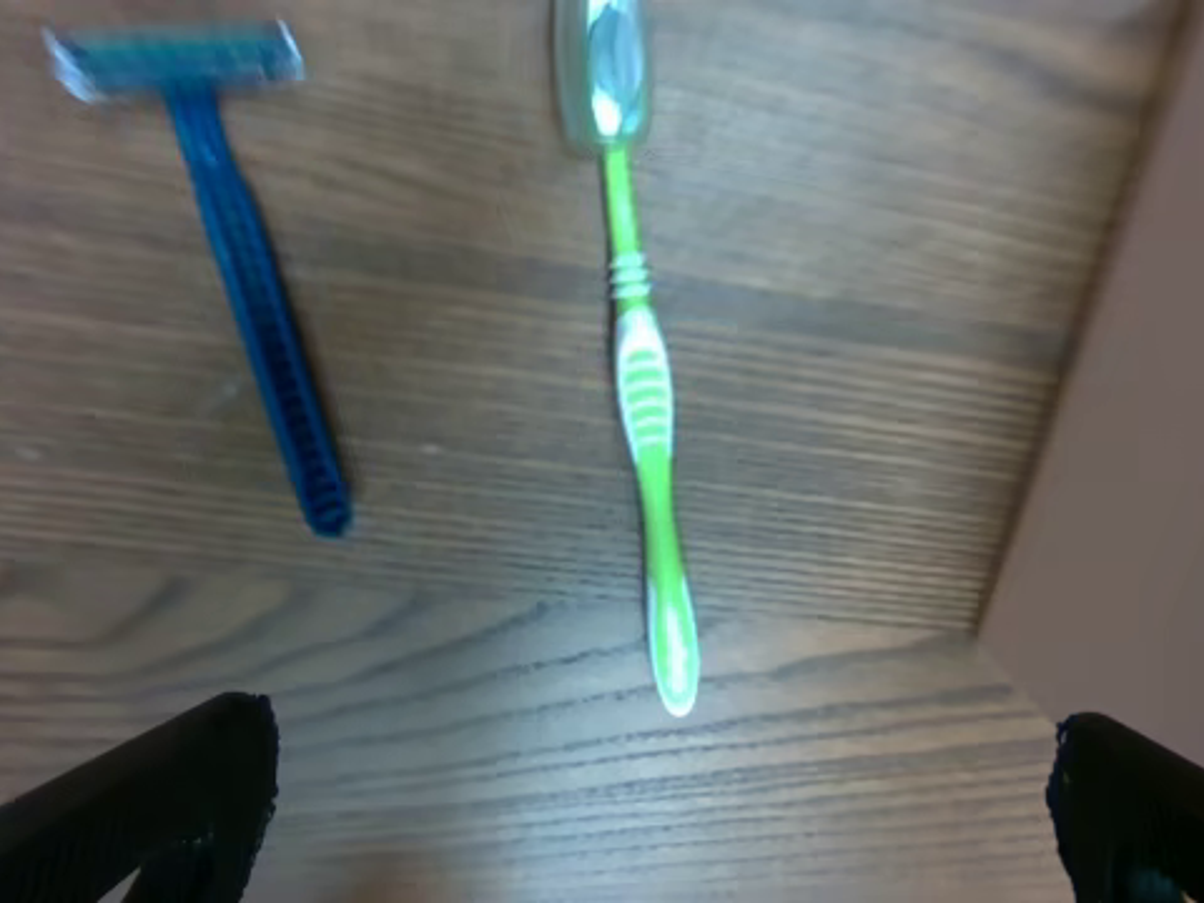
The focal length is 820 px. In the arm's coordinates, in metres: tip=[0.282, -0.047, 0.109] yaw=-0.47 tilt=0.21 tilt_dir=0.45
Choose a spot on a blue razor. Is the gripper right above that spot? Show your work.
Blue razor: at (257, 299)
Where the gripper would land: (597, 447)
Error right in the picture ≈ -0.077 m
Error up in the picture ≈ 0.038 m
Picture right, in the arm's axes = (cos(yaw), sin(yaw)) = (cos(-0.47), sin(-0.47)) = (0.892, -0.453)
Picture up, in the arm's axes = (-sin(yaw), cos(yaw)) = (0.453, 0.892)
Move = error right · picture right + error up · picture up = -0.077 · (0.892, -0.453) + 0.038 · (0.453, 0.892) = (-0.051, 0.069) m
Goal = tip + move = (0.282, -0.047) + (-0.051, 0.069) = (0.231, 0.022) m
Length of the move = √((-0.051)² + 0.069²) = 0.086 m
Lined up (within 0.02 m)? 0.086 ≥ 0.02, so no
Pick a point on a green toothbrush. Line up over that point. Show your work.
Green toothbrush: at (638, 400)
Where the gripper would land: (597, 447)
Error right in the picture ≈ 0.011 m
Error up in the picture ≈ 0.014 m
Picture right, in the arm's axes = (cos(yaw), sin(yaw)) = (cos(-0.47), sin(-0.47)) = (0.892, -0.453)
Picture up, in the arm's axes = (-sin(yaw), cos(yaw)) = (0.453, 0.892)
Move = error right · picture right + error up · picture up = 0.011 · (0.892, -0.453) + 0.014 · (0.453, 0.892) = (0.016, 0.008) m
Goal = tip + move = (0.282, -0.047) + (0.016, 0.008) = (0.298, -0.039) m
Length of the move = √(0.016² + 0.008²) = 0.018 m
Lined up before the move (within 0.02 m)? 0.018 < 0.02, so yes
